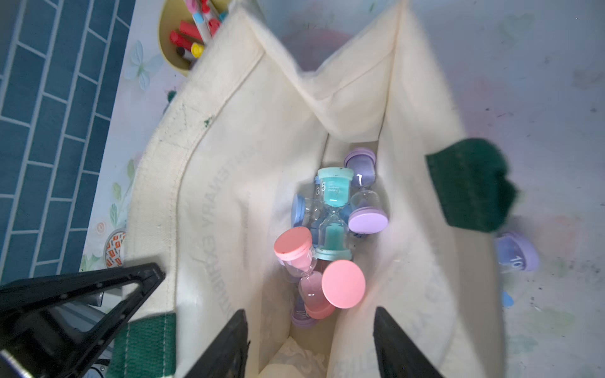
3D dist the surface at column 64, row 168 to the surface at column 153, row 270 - 49.9 cm
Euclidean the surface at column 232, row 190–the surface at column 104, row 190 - 45.6 cm
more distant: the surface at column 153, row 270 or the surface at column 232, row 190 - the surface at column 232, row 190
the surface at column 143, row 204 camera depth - 16.4 cm
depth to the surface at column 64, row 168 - 44.9 cm
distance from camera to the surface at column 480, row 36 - 29.3 cm
